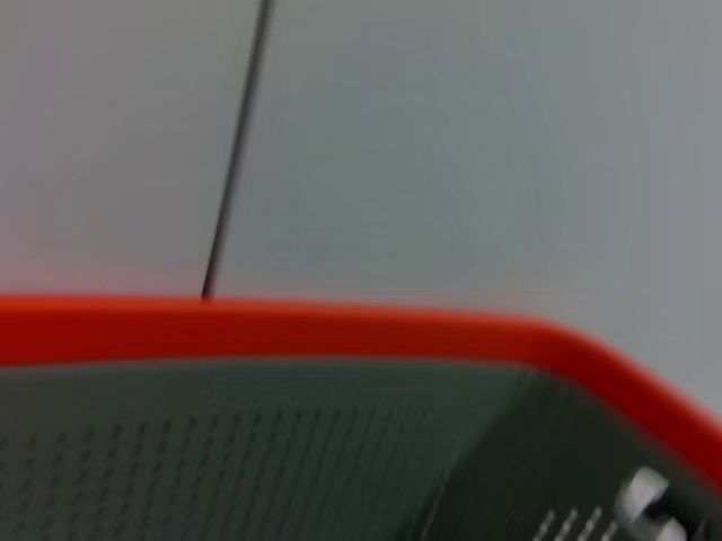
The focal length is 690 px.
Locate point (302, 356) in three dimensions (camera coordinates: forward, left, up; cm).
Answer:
(30.4, 2.3, -3.7)

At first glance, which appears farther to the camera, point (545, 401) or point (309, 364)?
point (545, 401)

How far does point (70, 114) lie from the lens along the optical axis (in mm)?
222

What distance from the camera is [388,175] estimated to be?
29.1 cm

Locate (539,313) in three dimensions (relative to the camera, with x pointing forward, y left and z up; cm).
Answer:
(38.3, -10.3, -2.2)

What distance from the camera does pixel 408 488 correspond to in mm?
372

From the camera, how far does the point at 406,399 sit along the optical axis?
34.3cm

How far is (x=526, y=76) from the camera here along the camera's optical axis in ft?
0.989

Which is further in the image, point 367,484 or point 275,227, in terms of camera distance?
point 367,484

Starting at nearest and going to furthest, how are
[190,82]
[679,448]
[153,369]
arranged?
[190,82] → [153,369] → [679,448]

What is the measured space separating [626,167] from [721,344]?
0.211 m

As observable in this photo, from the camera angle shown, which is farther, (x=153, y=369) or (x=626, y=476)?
(x=626, y=476)

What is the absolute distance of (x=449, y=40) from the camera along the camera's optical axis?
27.5 cm

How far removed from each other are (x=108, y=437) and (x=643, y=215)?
29.8cm

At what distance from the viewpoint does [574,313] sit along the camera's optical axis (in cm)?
39.8

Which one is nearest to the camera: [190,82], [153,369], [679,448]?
[190,82]

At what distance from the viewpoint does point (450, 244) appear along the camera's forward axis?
0.327m

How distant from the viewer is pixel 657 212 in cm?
39.0

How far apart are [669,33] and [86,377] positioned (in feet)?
0.993

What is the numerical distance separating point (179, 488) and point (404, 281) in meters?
0.138

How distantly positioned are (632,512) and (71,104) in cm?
30.8

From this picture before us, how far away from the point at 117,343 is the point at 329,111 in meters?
0.120

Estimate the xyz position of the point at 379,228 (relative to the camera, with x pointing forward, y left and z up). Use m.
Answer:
(0.302, -0.011, 0.020)
